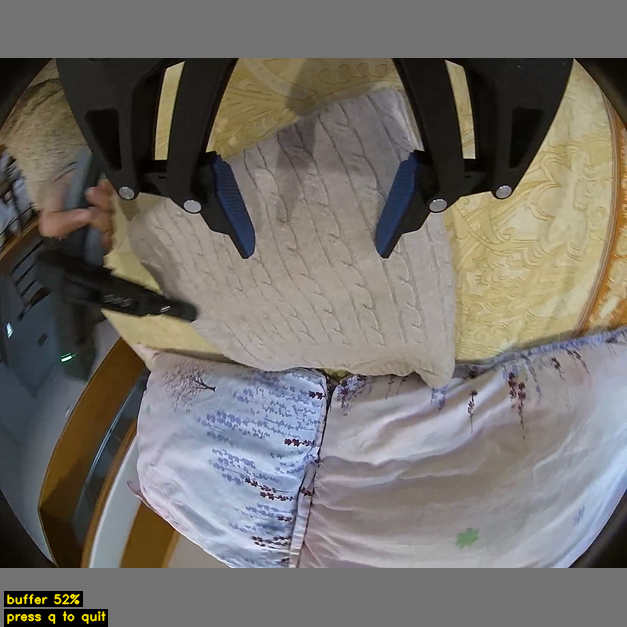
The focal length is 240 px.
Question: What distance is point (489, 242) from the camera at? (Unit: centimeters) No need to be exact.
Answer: 14 cm

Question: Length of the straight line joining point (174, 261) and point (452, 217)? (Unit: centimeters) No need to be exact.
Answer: 23 cm

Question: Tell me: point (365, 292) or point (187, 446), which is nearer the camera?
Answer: point (365, 292)

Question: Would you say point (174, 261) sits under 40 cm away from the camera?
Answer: yes

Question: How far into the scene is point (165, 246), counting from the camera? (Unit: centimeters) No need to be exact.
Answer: 17 cm

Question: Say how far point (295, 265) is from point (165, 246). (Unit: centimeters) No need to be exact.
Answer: 12 cm

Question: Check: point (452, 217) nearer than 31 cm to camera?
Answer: yes

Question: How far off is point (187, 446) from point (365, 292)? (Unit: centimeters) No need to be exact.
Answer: 32 cm

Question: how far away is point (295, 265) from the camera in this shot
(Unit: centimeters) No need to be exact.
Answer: 15 cm

